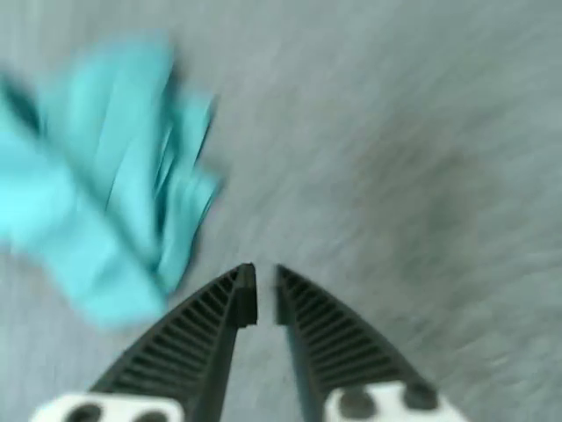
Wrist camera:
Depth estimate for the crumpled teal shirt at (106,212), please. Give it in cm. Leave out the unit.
27.8
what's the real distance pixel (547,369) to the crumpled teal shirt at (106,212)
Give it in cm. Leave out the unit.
33.3
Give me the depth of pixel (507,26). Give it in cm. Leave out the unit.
30.0
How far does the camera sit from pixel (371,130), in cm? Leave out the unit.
28.9
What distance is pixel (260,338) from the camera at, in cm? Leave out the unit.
27.7
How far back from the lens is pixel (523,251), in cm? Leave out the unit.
28.6
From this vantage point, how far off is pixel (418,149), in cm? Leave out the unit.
28.9
